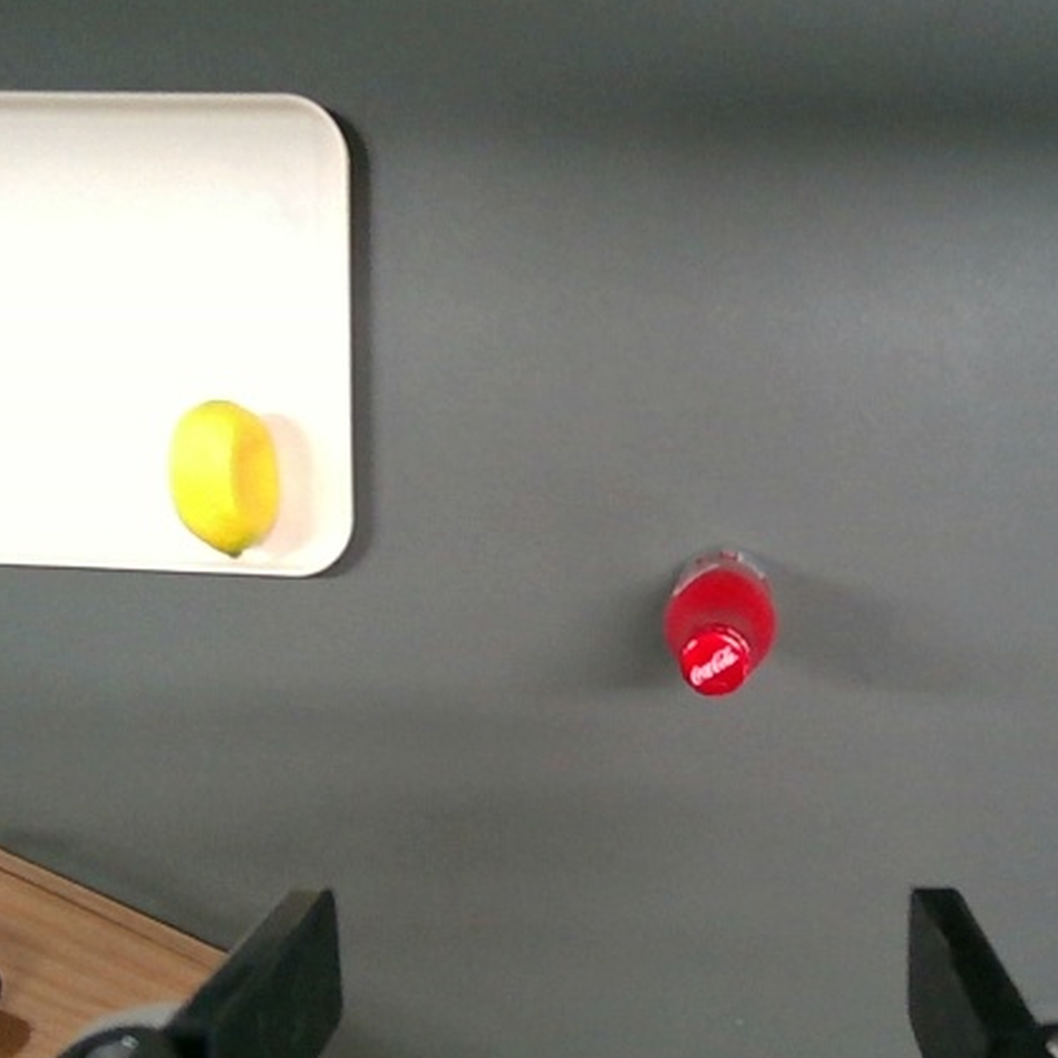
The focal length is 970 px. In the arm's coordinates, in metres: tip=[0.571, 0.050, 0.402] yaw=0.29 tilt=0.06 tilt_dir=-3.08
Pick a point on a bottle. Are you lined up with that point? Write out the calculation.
Bottle: at (721, 623)
Where the gripper would land: (687, 638)
Gap right in the picture ≈ 0.014 m
Gap up in the picture ≈ 0.004 m
Picture right, in the arm's axes = (cos(yaw), sin(yaw)) = (cos(0.29), sin(0.29)) = (0.958, 0.286)
Picture up, in the arm's axes = (-sin(yaw), cos(yaw)) = (-0.286, 0.958)
Move = gap right · picture right + gap up · picture up = 0.014 · (0.958, 0.286) + 0.004 · (-0.286, 0.958) = (0.012, 0.008) m
New position = tip + move = (0.571, 0.050) + (0.012, 0.008) = (0.583, 0.058) m
Distance to move = √(0.012² + 0.008²) = 0.014 m
Lined up (within 0.02 m)? 0.014 < 0.02, so yes
